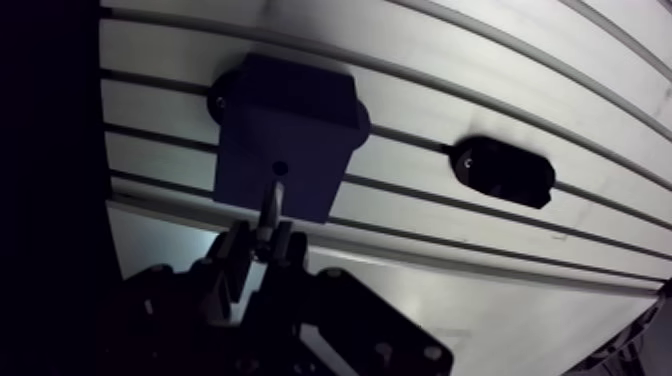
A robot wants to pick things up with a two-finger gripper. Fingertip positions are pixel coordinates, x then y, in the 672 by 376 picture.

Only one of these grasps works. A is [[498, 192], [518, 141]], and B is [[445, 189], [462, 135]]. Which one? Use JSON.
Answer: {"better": "A", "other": "slips"}

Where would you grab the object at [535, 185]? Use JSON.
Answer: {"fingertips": [[494, 200], [522, 133]]}

